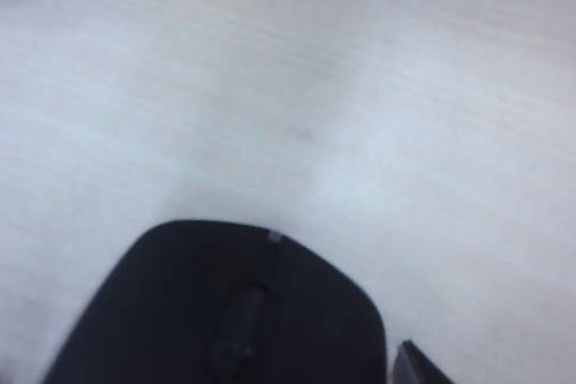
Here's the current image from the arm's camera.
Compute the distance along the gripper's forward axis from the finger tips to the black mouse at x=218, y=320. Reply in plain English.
Moving straight along its axis, the tool tip reaches the level of the black mouse at x=218, y=320 after 6 millimetres.
